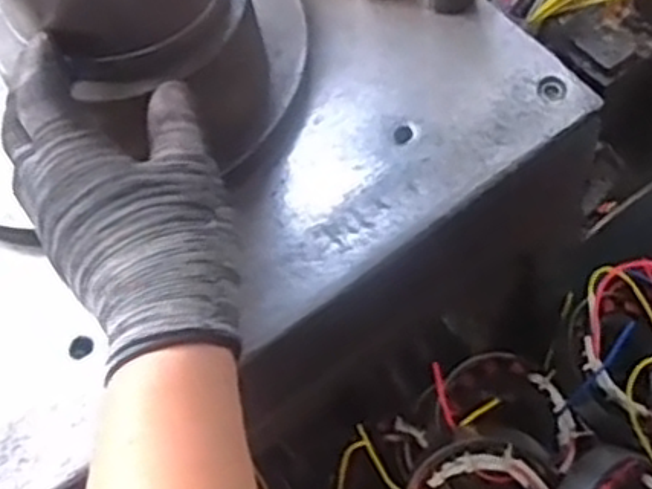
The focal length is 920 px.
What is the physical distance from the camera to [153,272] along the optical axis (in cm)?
41.2

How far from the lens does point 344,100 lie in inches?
23.21

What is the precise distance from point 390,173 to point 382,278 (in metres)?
0.276

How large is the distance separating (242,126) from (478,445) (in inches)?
11.24

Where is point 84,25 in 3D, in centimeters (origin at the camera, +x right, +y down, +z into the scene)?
(-12.0, -11.2, 48.2)

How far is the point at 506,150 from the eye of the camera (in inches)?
22.13

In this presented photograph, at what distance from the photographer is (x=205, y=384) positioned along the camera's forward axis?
0.397 metres

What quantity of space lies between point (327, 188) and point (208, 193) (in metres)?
0.145

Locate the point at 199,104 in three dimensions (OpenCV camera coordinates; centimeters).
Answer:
(-7.2, -8.2, 54.9)

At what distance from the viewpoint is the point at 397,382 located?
2.923 feet

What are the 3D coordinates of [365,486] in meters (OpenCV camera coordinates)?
(0.037, 0.206, 0.795)

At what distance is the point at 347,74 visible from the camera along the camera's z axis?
0.600 metres

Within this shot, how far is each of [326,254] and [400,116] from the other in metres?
0.106

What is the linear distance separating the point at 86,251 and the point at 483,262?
0.467 meters

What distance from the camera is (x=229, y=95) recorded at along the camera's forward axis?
55.7 cm

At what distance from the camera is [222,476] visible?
0.383 m

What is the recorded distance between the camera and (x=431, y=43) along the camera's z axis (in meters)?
0.615
